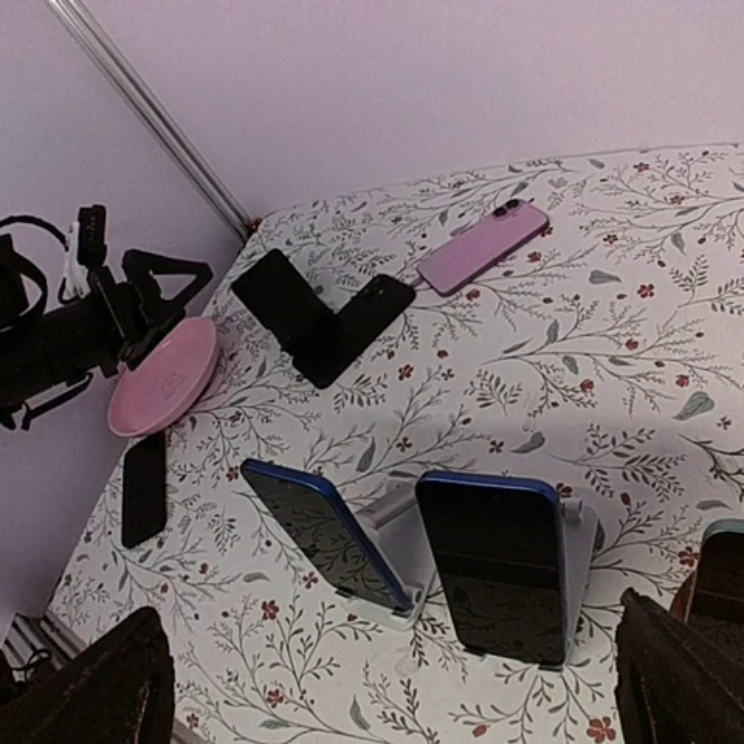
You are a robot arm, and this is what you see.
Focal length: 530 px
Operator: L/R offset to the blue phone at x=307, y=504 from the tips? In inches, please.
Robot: Left by 1.7 inches
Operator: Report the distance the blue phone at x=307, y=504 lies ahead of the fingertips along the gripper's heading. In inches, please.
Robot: 6.4 inches
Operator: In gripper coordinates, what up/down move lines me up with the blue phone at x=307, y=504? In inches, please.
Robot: Down by 4.0 inches
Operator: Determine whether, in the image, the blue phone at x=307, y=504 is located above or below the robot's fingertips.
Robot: Above
